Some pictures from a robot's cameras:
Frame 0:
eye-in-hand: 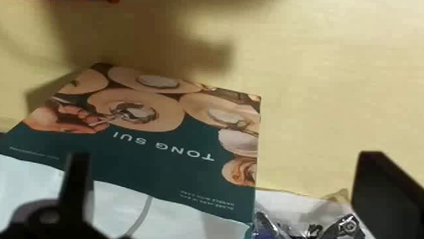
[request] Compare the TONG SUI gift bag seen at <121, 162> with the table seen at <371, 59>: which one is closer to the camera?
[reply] the TONG SUI gift bag
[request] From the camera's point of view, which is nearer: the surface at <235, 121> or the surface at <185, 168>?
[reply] the surface at <185, 168>
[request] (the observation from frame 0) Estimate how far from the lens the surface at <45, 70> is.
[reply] approx. 61.5 cm
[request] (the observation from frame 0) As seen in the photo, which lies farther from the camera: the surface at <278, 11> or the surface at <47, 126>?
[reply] the surface at <278, 11>
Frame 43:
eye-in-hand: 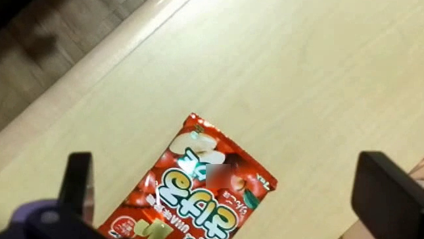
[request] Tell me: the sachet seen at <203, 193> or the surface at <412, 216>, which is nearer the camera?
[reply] the surface at <412, 216>
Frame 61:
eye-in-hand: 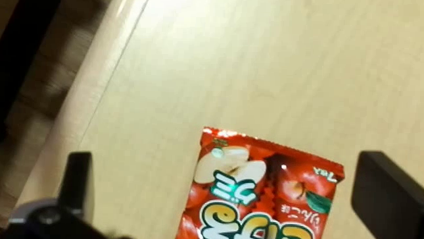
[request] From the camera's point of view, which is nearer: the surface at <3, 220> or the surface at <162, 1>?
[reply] the surface at <162, 1>
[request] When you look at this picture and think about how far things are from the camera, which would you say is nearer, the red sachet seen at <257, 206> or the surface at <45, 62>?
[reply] the red sachet seen at <257, 206>
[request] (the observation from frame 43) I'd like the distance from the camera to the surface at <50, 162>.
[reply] approx. 40.1 cm
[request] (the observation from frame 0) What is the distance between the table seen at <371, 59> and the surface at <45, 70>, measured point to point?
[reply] approx. 39.5 cm
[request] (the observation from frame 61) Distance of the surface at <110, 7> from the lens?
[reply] approx. 34.0 cm
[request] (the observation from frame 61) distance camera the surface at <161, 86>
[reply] approx. 33.9 cm
